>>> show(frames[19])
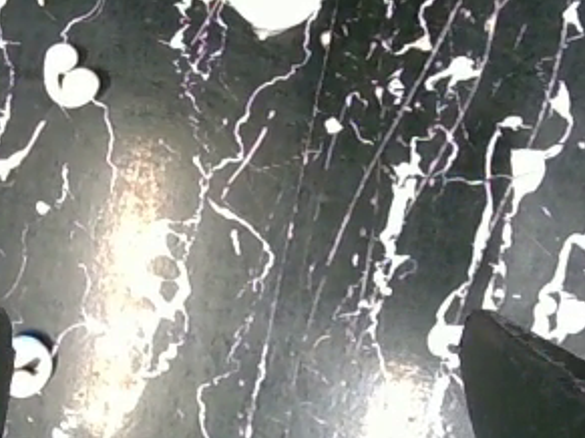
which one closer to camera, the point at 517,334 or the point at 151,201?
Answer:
the point at 517,334
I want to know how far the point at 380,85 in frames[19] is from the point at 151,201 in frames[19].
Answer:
about 11.1 centimeters
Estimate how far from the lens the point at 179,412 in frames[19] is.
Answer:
about 35.3 centimeters
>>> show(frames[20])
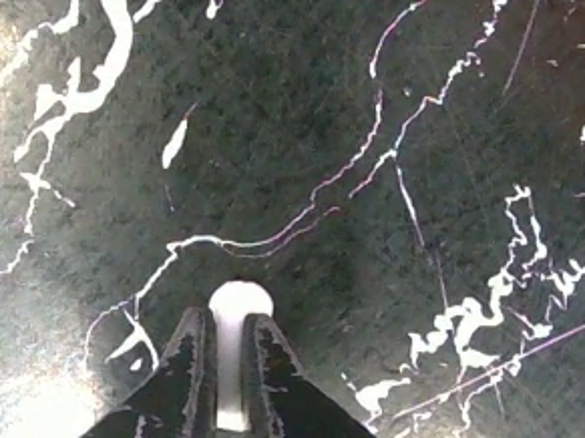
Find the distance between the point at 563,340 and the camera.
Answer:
about 17.1 centimeters
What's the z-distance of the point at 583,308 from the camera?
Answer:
about 17.1 centimeters
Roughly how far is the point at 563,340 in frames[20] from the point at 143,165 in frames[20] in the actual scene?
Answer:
about 9.6 centimeters
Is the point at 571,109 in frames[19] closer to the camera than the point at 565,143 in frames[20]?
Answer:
no
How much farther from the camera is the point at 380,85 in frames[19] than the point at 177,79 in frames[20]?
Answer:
17.3 centimeters
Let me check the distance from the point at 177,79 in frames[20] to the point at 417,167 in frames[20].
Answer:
about 5.2 centimeters
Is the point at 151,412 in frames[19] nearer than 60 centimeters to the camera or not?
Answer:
yes
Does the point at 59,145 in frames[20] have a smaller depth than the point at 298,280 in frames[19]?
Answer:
yes
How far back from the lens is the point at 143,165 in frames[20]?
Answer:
about 15.7 centimeters
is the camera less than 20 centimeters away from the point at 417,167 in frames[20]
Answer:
yes
